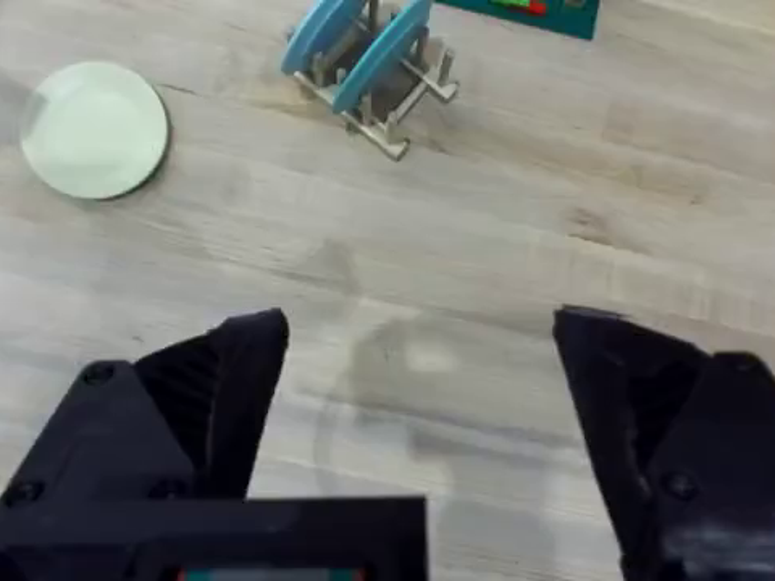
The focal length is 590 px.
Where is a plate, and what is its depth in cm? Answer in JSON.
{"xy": [97, 131], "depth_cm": 48.9}
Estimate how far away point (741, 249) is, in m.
0.52
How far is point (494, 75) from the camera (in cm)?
52.0
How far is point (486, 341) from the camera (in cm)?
50.1
